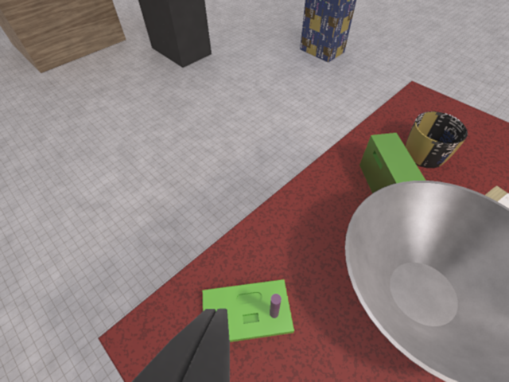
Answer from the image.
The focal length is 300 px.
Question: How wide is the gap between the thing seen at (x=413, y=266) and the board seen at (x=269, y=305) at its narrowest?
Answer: 7 centimetres

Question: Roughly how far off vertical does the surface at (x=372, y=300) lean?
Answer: 40°

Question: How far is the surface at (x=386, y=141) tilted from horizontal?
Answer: 0°

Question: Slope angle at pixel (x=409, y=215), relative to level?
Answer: 49°

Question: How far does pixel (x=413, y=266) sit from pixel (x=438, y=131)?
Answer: 25 centimetres

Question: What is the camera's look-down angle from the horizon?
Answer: 53°

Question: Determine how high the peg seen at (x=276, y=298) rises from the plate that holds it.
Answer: 5 centimetres

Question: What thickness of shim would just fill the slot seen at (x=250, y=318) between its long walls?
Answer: 1 centimetre

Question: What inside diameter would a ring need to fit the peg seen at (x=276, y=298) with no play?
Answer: 1 centimetre

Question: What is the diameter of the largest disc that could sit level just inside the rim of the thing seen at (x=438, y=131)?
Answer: 7 centimetres

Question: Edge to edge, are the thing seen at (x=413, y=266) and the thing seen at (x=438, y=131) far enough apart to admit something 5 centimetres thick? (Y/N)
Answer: Y

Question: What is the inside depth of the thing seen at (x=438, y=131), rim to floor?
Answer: 6 centimetres

